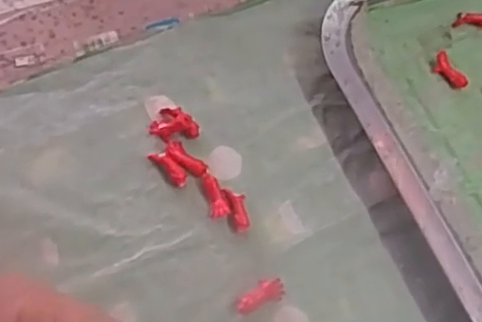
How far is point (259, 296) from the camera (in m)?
0.307
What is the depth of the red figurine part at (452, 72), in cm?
36.9
